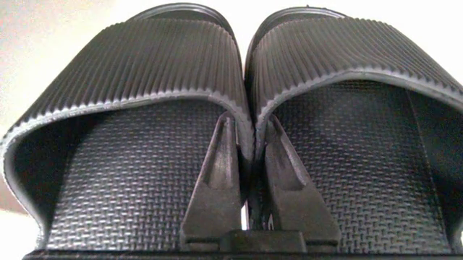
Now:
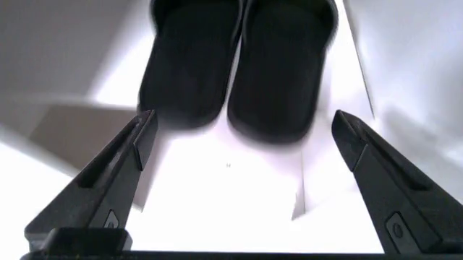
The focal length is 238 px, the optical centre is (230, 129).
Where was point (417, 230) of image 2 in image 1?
on the gripper
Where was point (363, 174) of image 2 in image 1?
on the gripper
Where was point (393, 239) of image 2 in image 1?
on the gripper
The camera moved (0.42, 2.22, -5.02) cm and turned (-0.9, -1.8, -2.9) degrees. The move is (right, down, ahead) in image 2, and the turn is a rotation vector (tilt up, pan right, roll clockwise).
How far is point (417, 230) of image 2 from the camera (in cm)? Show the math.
In image 1: it moves with the camera, so can't triangulate
Depth by eye ≈ 7.2 cm
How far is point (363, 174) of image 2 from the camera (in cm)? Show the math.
In image 1: it moves with the camera, so can't triangulate
Depth by eye ≈ 10.5 cm
